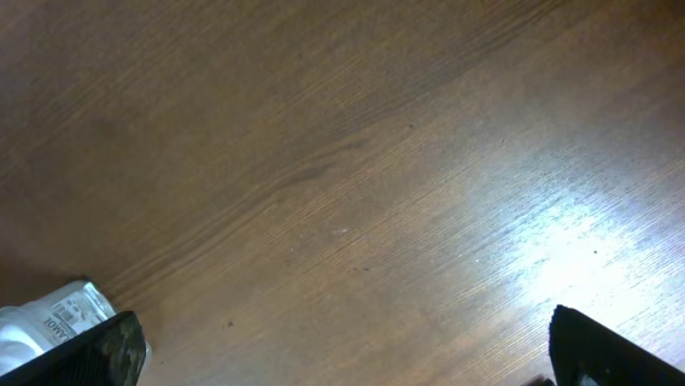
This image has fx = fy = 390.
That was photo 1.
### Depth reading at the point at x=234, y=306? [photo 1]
Measured from the camera, the point at x=234, y=306 is 399 millimeters away.

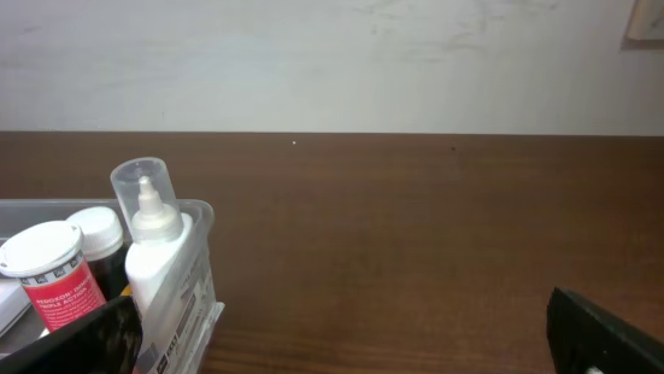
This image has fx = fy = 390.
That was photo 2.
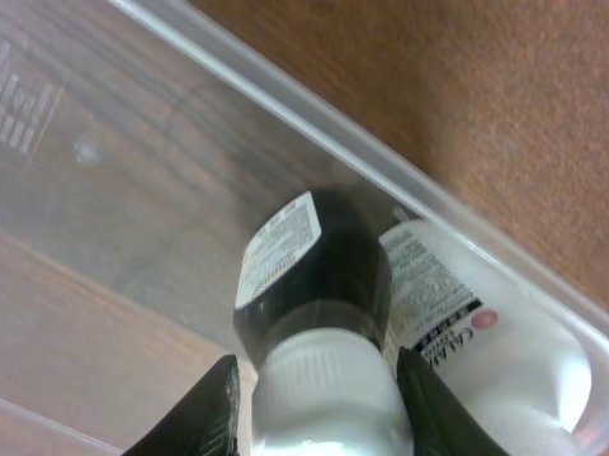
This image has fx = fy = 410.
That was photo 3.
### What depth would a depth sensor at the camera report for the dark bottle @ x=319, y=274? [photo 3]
The depth of the dark bottle @ x=319, y=274 is 106 millimeters.

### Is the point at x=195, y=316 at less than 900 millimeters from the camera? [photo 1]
yes

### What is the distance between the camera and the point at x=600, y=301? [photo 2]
The depth of the point at x=600, y=301 is 322 millimeters.

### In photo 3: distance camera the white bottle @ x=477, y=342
The distance from the camera to the white bottle @ x=477, y=342 is 103 millimeters.

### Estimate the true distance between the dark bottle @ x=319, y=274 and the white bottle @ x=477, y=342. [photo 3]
The distance of the dark bottle @ x=319, y=274 from the white bottle @ x=477, y=342 is about 43 millimeters.

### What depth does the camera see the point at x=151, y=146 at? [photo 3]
In camera coordinates, the point at x=151, y=146 has a depth of 168 millimeters.

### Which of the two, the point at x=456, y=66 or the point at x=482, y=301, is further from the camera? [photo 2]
Between the point at x=482, y=301 and the point at x=456, y=66, the one that lies farther from the camera is the point at x=456, y=66.

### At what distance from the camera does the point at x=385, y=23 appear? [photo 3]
The point at x=385, y=23 sits 156 millimeters from the camera.

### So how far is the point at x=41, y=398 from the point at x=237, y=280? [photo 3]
A string stretched from the point at x=41, y=398 to the point at x=237, y=280 would measure 124 millimeters.

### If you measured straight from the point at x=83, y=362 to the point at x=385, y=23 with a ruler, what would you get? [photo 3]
The point at x=385, y=23 lies at a distance from the point at x=83, y=362 of about 207 millimeters.

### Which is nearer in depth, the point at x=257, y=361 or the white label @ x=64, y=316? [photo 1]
In the depth comparison of the point at x=257, y=361 and the white label @ x=64, y=316, the closer one is the white label @ x=64, y=316.

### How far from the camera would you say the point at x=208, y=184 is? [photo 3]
The point at x=208, y=184 sits 174 millimeters from the camera.

